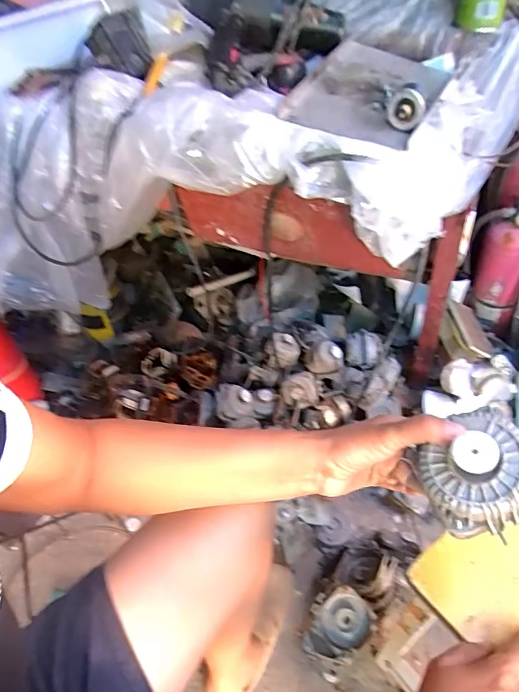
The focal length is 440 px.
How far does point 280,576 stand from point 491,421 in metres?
0.648

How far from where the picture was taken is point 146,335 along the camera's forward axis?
1.306 metres

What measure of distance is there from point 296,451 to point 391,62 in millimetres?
602

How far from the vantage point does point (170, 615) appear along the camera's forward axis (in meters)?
0.413

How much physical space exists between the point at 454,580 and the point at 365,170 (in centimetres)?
44.0

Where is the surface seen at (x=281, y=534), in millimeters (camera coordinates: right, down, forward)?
(47, 372, 823)

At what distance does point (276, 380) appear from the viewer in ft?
3.697

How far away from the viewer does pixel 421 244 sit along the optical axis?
534 millimetres

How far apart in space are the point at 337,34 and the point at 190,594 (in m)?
0.760

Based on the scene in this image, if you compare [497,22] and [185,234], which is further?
[185,234]

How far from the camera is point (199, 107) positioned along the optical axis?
577mm

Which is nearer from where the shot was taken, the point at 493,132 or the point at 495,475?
the point at 495,475

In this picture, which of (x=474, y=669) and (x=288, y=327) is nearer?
(x=474, y=669)

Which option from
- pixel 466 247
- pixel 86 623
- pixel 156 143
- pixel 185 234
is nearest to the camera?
pixel 86 623

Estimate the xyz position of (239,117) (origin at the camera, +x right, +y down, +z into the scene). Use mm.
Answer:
(-18, -266, 562)

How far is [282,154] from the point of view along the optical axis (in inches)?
21.33

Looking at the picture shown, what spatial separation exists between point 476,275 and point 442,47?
1.939 ft

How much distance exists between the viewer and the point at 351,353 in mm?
1077

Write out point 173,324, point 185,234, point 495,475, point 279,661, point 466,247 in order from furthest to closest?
point 173,324 > point 185,234 > point 466,247 > point 279,661 > point 495,475

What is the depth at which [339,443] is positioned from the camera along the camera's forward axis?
0.346 m

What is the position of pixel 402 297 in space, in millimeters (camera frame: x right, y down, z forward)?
(388, -119, 1164)

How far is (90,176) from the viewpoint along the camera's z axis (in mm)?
681

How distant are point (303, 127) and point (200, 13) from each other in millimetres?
279
